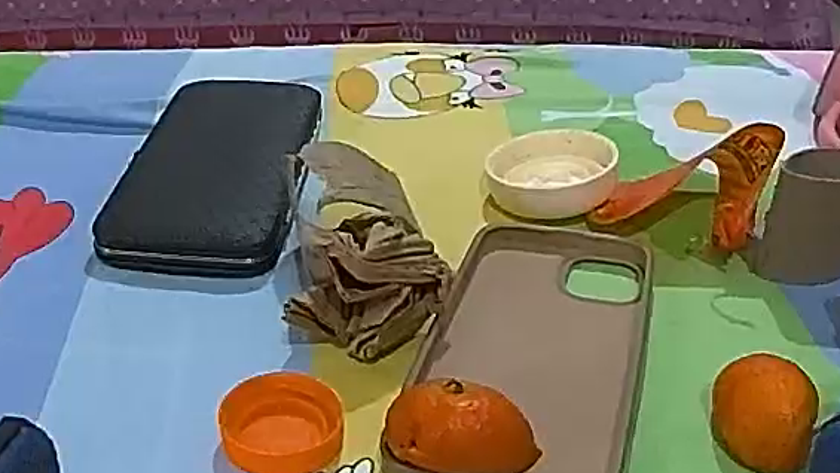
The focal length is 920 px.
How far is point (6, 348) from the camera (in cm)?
31.6
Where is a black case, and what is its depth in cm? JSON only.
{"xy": [201, 198], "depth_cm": 39.2}
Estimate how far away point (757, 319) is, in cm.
34.7
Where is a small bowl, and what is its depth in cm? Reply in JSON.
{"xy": [283, 420], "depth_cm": 29.1}
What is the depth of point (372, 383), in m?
0.314
